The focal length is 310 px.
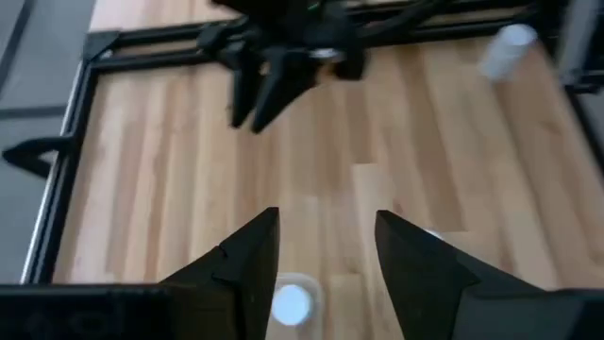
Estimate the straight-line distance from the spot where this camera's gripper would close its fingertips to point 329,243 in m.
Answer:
0.291

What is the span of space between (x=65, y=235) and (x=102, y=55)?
1.007 feet

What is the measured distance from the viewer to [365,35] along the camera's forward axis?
487 millimetres

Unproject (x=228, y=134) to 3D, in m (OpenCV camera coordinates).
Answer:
(-0.113, -0.058, 0.461)

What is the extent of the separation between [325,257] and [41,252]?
14.66 inches

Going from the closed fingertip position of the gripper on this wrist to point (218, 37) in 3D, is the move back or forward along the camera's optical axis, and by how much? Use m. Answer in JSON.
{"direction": "forward", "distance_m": 0.207}

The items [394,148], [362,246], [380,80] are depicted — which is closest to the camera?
[362,246]

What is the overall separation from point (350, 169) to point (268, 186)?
116 mm

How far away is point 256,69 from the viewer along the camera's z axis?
31.4 cm

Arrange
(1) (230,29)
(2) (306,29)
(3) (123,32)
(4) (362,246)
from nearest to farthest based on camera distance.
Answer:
(2) (306,29)
(1) (230,29)
(4) (362,246)
(3) (123,32)

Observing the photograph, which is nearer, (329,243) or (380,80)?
(329,243)

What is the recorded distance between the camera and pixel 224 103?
1.586 feet

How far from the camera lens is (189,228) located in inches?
16.18

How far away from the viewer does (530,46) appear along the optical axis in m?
0.481

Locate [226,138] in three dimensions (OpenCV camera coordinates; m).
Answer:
(-0.116, -0.052, 0.459)

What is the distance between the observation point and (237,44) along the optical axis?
1.001ft

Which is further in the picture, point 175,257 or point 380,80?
point 380,80

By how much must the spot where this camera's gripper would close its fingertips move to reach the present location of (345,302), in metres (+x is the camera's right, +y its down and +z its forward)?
(0.040, 0.136, 0.254)

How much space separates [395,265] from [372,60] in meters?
0.461

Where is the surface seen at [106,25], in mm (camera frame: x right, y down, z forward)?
(-361, -269, 551)

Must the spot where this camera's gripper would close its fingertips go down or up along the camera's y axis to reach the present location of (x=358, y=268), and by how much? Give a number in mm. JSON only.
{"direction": "down", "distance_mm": 99}

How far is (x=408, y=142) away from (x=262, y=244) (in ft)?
1.297

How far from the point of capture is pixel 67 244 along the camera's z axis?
16.28 inches

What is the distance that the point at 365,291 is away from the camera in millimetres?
366

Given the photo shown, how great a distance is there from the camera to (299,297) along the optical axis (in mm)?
300

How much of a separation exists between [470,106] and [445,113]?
0.129 feet
